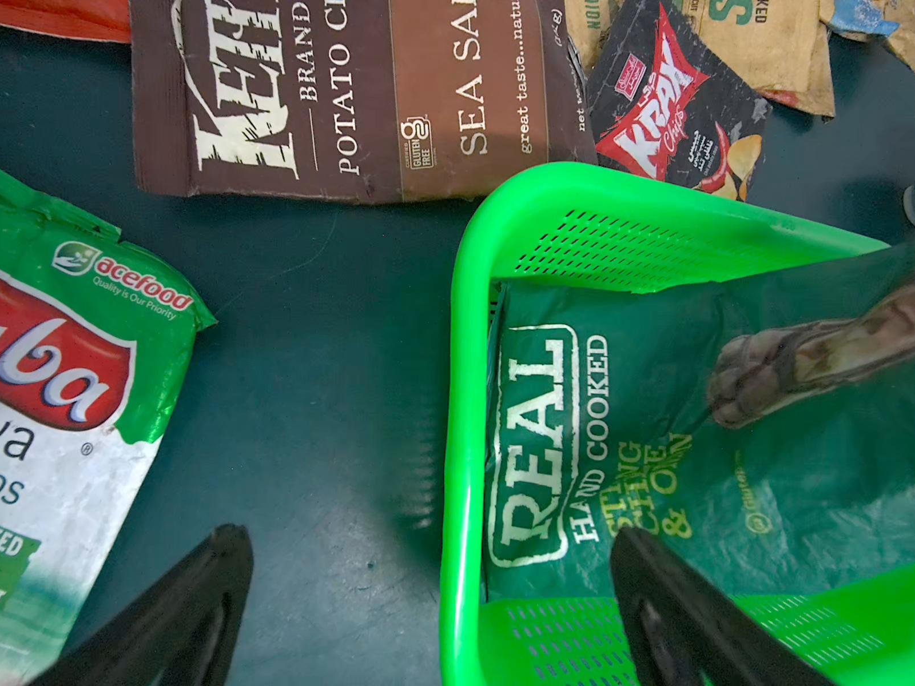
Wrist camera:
how far do the fingers have to go forward to get to the dark green REAL bag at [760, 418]
Measure in cm. No need to be exact. Reply in plain English. Around 10 centimetres to go.
What lateral offset do the fingertips have to make up to be aligned with the dark green REAL bag, in cm? No need to be exact. Reply in plain English. Looks like 17 centimetres right.
Report the distance the green basket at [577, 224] lies ahead of the fingertips along the gripper's heading. Measure in cm. No need to be exact. Reply in plain English. Looks like 16 centimetres.
vertical offset of the green basket from the tool axis in the gripper frame, in cm? No need to be exact. Reply in plain English. Looks like 4 centimetres up.
Is the green basket to the gripper's left or to its right? Reply in plain English. Right, judging by the image.
